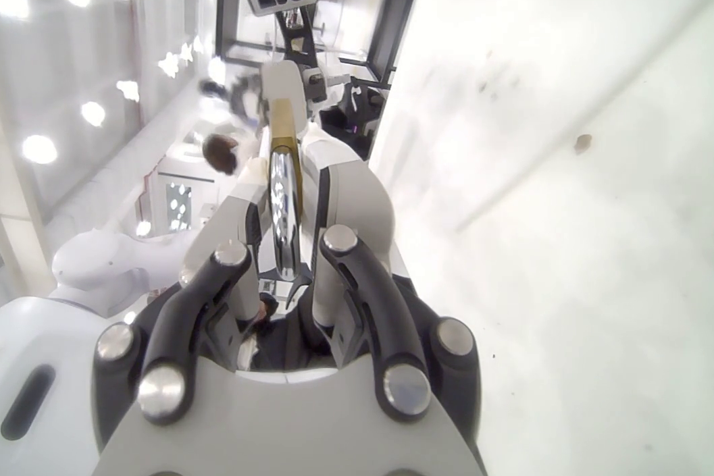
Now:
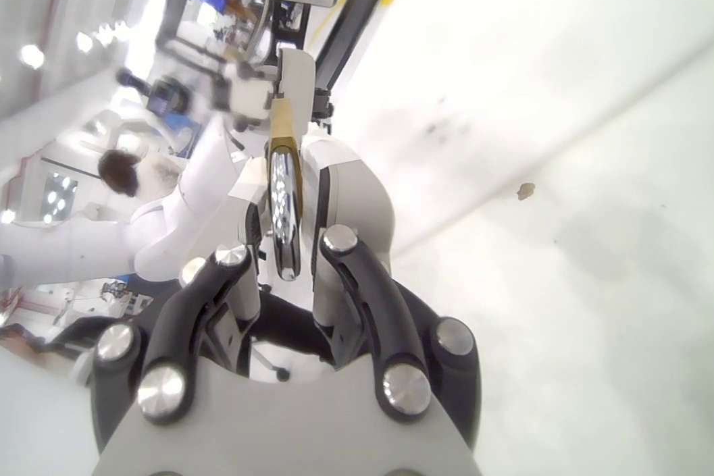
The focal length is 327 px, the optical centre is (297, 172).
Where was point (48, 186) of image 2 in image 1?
[169, 195]
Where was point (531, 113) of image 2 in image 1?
[581, 52]
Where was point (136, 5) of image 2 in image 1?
[201, 15]
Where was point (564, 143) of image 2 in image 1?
[619, 83]
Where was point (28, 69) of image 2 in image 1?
[128, 101]
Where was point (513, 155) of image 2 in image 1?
[567, 104]
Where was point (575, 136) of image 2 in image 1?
[629, 73]
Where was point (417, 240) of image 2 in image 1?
[482, 207]
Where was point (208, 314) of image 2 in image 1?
on the gripper
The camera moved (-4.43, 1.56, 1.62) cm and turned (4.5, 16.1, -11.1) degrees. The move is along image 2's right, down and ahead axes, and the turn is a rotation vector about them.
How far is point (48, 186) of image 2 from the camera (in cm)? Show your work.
In image 1: (169, 195)
Lens distortion: too large to triangulate
Estimated depth ~ 433.2 cm
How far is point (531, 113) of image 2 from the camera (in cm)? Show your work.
In image 1: (581, 52)
Lens distortion: too large to triangulate
Estimated depth ~ 24.9 cm
